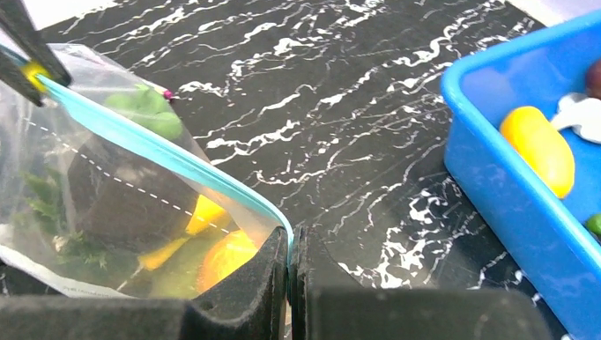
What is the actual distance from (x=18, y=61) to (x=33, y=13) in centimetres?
56.4

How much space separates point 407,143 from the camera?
1.533 ft

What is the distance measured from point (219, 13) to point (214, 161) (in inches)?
10.97

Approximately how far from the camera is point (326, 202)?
42.7 cm

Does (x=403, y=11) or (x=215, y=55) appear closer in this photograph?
(x=215, y=55)

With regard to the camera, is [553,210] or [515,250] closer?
[553,210]

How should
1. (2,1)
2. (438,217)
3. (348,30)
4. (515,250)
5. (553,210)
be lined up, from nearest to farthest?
(2,1) < (553,210) < (515,250) < (438,217) < (348,30)

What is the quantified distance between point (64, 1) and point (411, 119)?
1.854ft

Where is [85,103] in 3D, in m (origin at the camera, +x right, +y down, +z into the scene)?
(-0.086, -0.027, 0.158)

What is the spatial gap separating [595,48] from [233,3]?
49.9 cm

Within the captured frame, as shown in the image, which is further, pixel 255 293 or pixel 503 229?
pixel 503 229

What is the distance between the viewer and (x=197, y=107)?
0.51 m

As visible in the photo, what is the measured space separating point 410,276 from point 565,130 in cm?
28.0

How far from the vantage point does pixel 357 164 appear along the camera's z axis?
1.486 ft

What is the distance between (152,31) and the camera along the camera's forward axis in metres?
0.60

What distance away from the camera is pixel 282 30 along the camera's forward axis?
58.7 cm

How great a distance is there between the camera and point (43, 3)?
0.61 meters

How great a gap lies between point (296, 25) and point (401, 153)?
0.27m

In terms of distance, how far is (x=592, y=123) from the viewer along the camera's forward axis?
0.44 metres

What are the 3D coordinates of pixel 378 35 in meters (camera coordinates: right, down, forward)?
(0.116, -0.199, 0.574)

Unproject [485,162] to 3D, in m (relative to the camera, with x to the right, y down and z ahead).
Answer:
(0.174, -0.007, 0.353)

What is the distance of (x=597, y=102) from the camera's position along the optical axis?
0.43 meters

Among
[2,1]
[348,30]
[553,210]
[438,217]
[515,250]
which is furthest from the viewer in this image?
[348,30]
